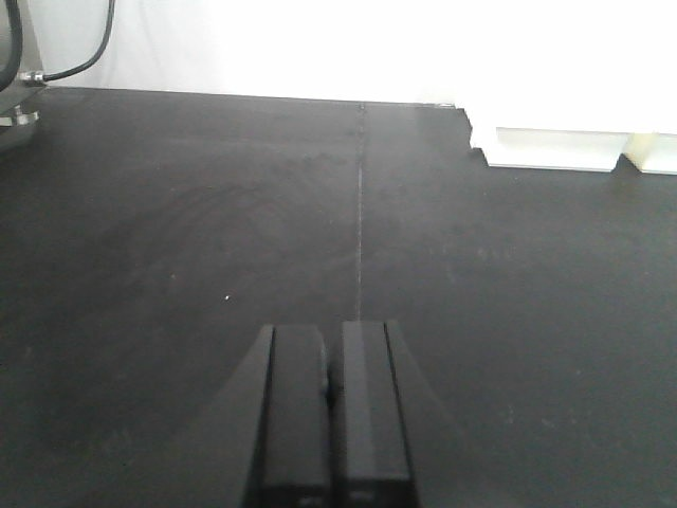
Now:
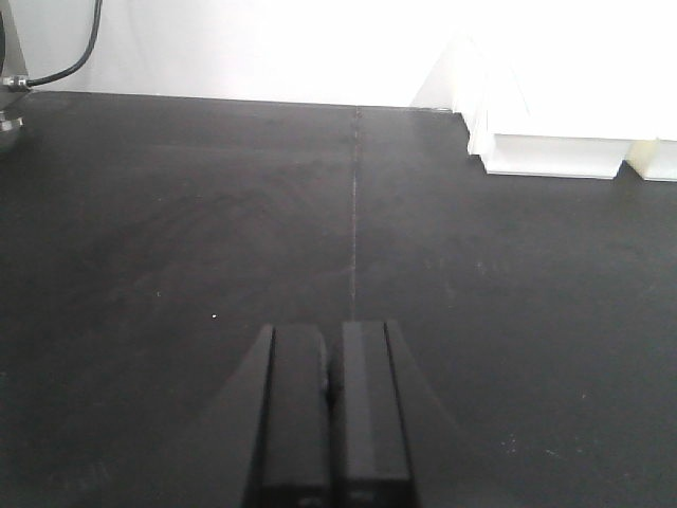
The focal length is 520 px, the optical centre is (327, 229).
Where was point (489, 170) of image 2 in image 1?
[490, 163]
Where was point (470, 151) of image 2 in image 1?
[472, 145]
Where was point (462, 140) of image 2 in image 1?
[465, 134]
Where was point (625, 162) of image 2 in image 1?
[623, 155]
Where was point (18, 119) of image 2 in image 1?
[34, 113]
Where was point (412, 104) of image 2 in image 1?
[415, 100]
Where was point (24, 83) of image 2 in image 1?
[41, 78]
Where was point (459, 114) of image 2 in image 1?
[462, 110]
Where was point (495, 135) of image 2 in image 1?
[497, 129]
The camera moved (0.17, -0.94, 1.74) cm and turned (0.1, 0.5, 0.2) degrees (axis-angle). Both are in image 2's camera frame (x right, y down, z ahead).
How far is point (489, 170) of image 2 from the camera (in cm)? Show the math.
In image 1: (490, 163)
Lens distortion: small
With the camera's turn undone = (490, 163) rotated by (-0.1, -0.5, -0.2) degrees = (485, 164)
Parallax in y = 164 − 170 = -6 px, too small to triangulate
Depth ≈ 54.6 cm
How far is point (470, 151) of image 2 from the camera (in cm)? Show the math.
In image 1: (472, 145)
Lens distortion: small
With the camera's turn undone = (472, 145) rotated by (-0.1, -0.5, -0.2) degrees = (467, 146)
Parallax in y = 146 − 151 = -5 px, too small to triangulate
Depth ≈ 58.1 cm
